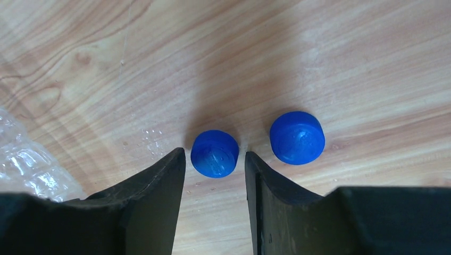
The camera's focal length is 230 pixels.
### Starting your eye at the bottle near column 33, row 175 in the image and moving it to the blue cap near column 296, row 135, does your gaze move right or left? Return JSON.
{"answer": "right"}

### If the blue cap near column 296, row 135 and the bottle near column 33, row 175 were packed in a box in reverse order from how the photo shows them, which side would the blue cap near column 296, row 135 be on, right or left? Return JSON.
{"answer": "left"}

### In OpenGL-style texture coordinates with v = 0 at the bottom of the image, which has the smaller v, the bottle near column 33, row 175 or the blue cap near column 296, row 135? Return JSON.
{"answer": "the bottle"}

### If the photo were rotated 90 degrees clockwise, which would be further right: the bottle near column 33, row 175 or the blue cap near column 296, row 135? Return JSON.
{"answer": "the blue cap"}

